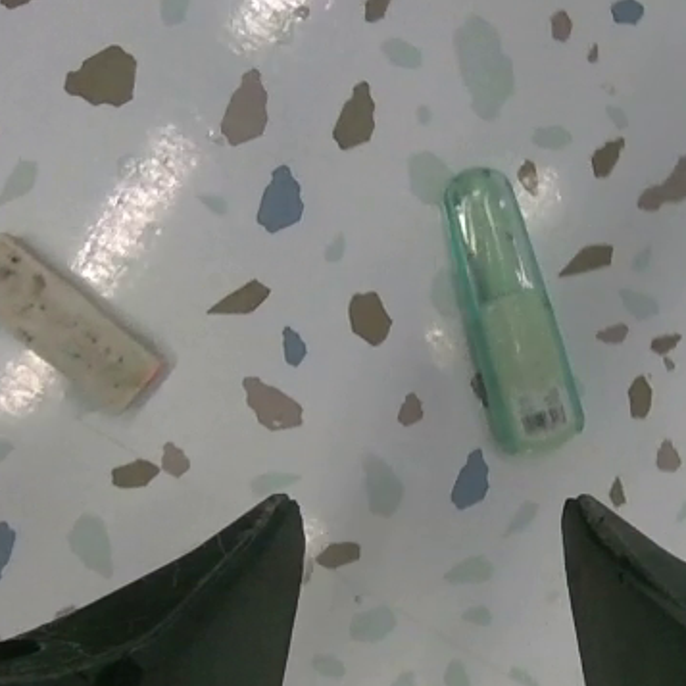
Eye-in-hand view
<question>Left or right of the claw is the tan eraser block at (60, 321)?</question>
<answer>left</answer>
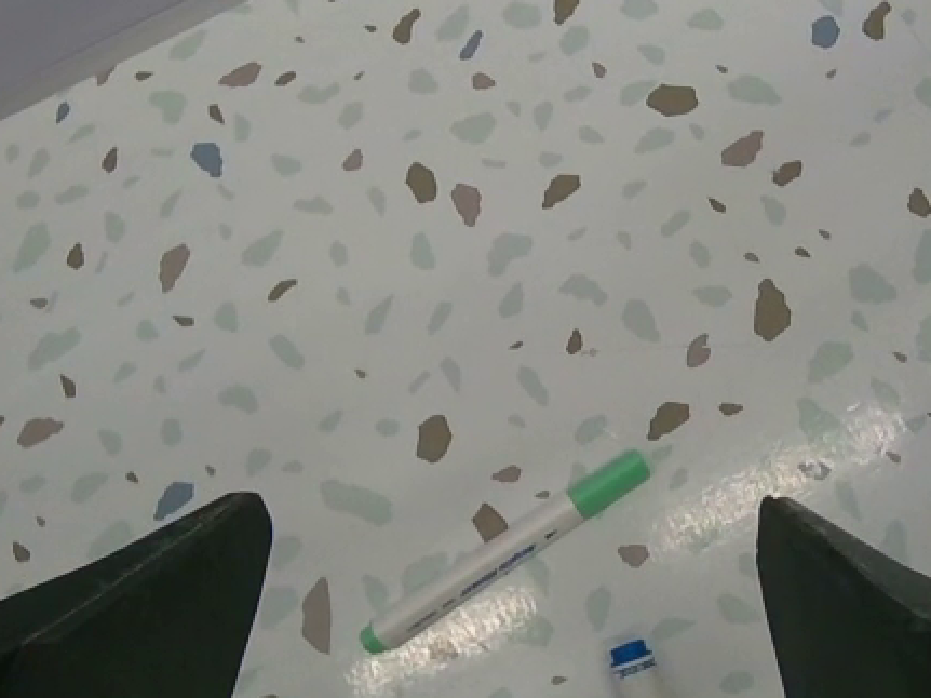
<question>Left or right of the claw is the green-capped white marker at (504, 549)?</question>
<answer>left</answer>
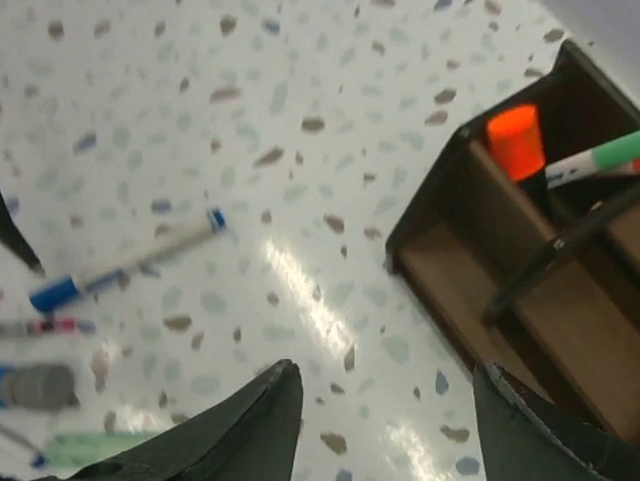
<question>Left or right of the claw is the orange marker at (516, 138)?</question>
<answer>right</answer>
